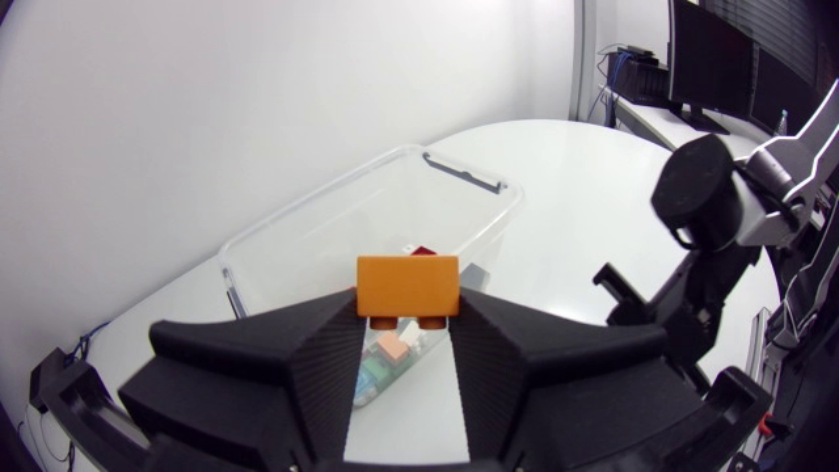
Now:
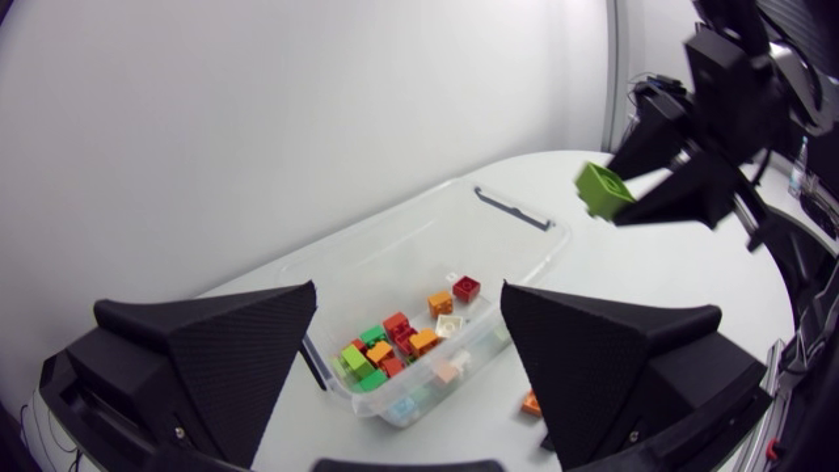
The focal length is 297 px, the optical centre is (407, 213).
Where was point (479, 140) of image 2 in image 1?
[439, 111]
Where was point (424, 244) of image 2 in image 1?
[373, 214]
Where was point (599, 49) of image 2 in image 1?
[566, 20]
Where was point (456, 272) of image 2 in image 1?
[413, 242]
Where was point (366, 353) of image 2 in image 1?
hidden
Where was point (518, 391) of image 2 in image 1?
hidden
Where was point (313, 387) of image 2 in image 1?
hidden
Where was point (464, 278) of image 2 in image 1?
[420, 248]
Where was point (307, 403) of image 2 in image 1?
hidden
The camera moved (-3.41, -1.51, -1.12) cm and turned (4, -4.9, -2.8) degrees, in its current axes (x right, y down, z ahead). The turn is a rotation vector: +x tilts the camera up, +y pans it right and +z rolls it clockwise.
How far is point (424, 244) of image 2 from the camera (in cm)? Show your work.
Match in image 1: (373, 214)
Lens distortion: small
Corrected for the turn = (373, 214) rotated by (-4, 4.9, 2.8) degrees = (398, 234)
Shift in x = 398 − 424 = -26 px
Pixels from centre = 398 − 407 = -9 px
Depth = (focal length × move right − pixels from centre × move ahead) ÷ shift = (297 × (-3.41) − (-9) × (-1.12)) ÷ (-26) = (-1012.77 − 10.08) ÷ (-26) = -1022.85 ÷ (-26) = 39.3 cm
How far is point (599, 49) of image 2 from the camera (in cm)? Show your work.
Match in image 1: (566, 20)
Lens distortion: too large to triangulate
Depth by eye ≈ 97.1 cm
